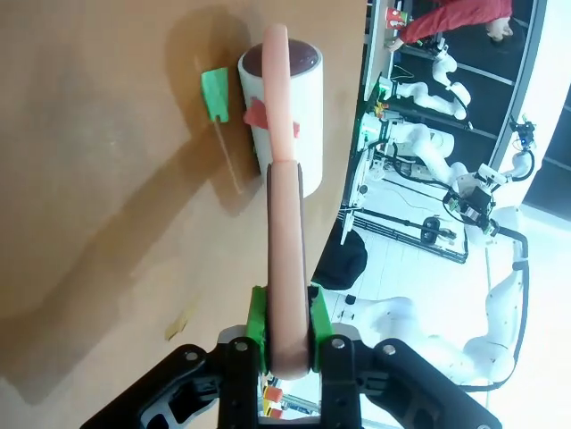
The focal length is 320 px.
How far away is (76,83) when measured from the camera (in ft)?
0.25

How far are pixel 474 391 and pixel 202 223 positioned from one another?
0.93m

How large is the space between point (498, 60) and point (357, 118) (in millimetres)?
3385

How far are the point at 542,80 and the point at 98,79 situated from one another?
464.1 cm

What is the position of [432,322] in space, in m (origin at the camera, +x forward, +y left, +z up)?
(3.121, -1.591, -1.104)

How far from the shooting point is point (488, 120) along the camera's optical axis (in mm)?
3840

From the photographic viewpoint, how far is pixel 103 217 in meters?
0.10

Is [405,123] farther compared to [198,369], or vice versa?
[405,123]

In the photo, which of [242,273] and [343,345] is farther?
[242,273]

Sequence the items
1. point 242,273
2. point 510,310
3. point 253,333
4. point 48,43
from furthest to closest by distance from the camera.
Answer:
point 510,310 → point 242,273 → point 253,333 → point 48,43

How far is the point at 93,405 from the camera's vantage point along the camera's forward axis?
11.0 centimetres

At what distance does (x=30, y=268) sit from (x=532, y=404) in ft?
13.37

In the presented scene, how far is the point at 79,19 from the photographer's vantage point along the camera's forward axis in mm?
67

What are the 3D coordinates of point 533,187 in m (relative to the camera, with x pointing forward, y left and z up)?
(3.965, -3.868, 0.503)

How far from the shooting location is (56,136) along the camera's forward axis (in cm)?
7.5

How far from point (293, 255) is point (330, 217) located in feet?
1.81

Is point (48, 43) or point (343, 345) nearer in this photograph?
point (48, 43)

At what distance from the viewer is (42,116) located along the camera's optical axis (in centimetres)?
6.8

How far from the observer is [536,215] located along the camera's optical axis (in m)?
4.04

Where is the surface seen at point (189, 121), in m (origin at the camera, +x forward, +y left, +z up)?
(0.138, 0.043, 0.044)

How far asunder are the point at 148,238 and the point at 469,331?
3735mm

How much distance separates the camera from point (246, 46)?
164 millimetres

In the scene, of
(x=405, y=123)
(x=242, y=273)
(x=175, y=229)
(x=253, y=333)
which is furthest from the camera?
(x=405, y=123)
